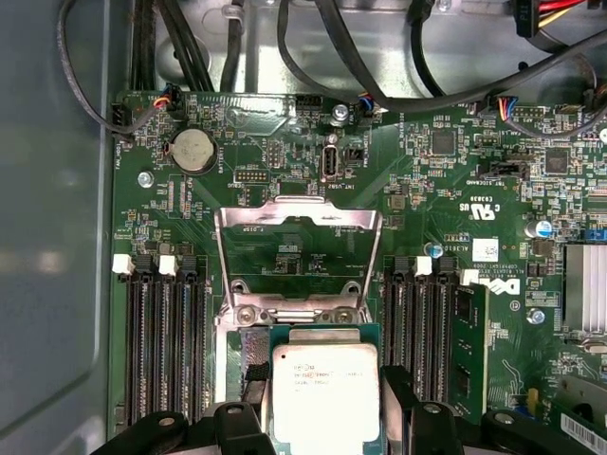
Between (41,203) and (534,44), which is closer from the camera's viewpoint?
(41,203)

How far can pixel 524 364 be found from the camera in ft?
0.612

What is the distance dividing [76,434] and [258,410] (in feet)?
0.348

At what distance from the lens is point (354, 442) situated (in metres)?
0.140

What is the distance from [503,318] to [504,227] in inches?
1.78

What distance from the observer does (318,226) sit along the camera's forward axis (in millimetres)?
185

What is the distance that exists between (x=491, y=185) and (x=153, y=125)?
17.1 cm

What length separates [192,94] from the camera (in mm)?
184

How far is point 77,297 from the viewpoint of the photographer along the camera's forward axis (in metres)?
0.160

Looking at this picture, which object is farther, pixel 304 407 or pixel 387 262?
pixel 387 262

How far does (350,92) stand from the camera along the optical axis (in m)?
0.199

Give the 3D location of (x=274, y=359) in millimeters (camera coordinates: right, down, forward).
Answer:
(-11, 48, 142)

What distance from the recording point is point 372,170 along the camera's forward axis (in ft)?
0.610

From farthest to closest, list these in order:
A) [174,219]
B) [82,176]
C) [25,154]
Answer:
[174,219]
[82,176]
[25,154]

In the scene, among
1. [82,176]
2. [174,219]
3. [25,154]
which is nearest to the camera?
[25,154]

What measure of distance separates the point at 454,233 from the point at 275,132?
102 millimetres

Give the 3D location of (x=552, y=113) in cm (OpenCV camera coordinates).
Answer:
(12.7, -6.1, 18.9)

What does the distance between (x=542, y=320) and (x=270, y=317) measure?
13.5cm

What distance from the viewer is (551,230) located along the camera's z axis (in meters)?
0.187

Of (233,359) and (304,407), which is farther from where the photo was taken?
(233,359)

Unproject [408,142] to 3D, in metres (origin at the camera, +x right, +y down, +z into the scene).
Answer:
(0.052, -0.045, 0.186)

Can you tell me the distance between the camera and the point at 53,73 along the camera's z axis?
5.58 inches

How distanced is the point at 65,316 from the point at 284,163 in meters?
0.116
